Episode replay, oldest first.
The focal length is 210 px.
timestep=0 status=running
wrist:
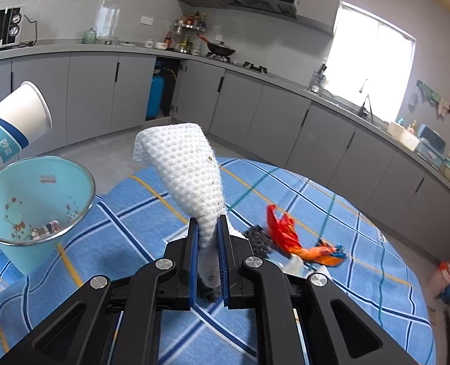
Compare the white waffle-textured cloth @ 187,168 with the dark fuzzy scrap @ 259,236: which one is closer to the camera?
The white waffle-textured cloth
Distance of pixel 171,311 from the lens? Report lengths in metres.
0.173 m
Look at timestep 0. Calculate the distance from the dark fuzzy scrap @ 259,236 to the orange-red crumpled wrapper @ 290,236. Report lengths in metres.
0.060 m
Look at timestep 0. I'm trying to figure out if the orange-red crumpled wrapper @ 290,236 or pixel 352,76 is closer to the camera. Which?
The orange-red crumpled wrapper @ 290,236
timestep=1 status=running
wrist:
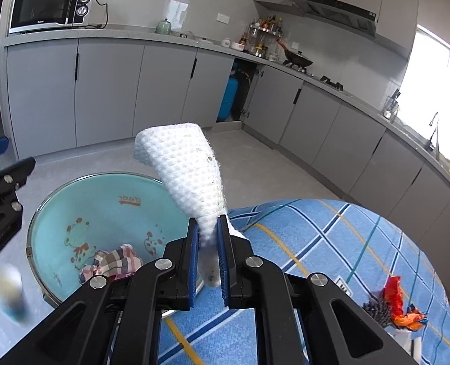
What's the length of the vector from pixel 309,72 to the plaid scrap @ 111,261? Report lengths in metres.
2.448 m
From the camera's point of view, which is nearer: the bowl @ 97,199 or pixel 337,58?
The bowl @ 97,199
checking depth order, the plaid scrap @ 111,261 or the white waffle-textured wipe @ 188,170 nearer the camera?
The white waffle-textured wipe
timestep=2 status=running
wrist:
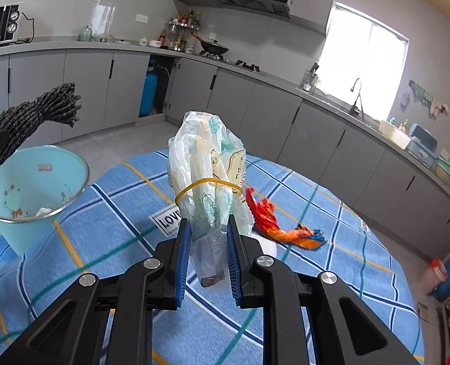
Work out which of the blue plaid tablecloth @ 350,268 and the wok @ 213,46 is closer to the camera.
The blue plaid tablecloth
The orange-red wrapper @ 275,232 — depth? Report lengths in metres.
0.310 m
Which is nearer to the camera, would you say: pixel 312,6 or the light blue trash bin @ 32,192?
The light blue trash bin @ 32,192
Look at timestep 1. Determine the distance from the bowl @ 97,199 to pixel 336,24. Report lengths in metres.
2.601 m
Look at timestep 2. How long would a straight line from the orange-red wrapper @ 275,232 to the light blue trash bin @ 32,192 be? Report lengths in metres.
0.501 m
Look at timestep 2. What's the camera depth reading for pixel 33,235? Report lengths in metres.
0.197 m
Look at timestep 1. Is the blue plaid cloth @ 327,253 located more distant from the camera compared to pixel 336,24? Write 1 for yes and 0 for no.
0
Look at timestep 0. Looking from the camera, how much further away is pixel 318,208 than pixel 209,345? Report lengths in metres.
0.253 m
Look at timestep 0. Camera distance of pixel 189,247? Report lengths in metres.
0.086 m
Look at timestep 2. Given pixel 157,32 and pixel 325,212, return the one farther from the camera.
Pixel 157,32
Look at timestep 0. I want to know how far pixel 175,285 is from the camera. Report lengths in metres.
0.068 m
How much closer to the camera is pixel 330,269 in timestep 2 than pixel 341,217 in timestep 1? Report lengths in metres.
0.047 m
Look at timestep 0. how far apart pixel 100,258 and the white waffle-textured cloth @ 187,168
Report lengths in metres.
0.151 m
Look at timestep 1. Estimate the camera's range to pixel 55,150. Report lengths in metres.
0.955 m
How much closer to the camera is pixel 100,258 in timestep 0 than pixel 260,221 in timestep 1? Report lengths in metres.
0.103 m
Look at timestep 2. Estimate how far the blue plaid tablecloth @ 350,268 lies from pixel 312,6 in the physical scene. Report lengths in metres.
2.128 m
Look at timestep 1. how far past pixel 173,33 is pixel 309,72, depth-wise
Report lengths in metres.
0.530 m
